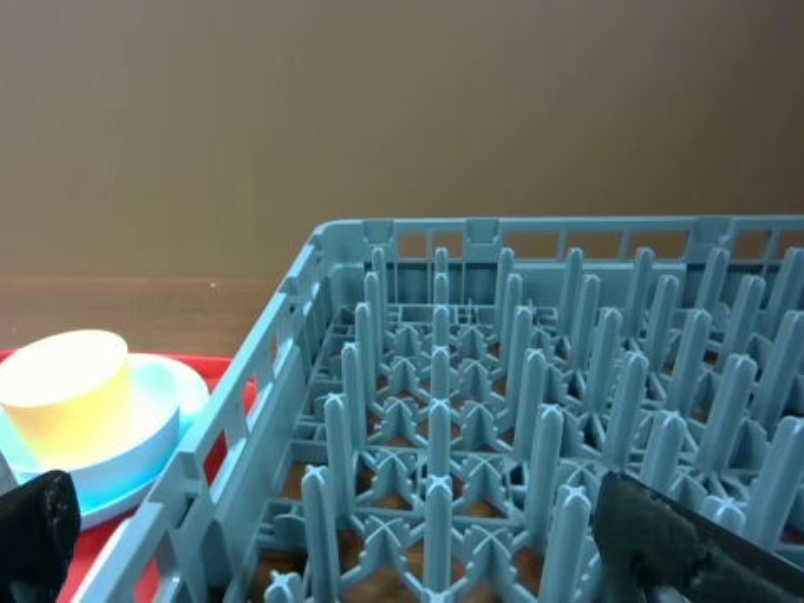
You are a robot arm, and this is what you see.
Input: how much further does the gripper need to advance to be level with the cup at pixel 61,386
(Unit: cm) Round it.
Output: 19 cm
Input: Is the cup at pixel 61,386 left or right of the gripper, and by how much (cm)? Round it.
Output: 16 cm left
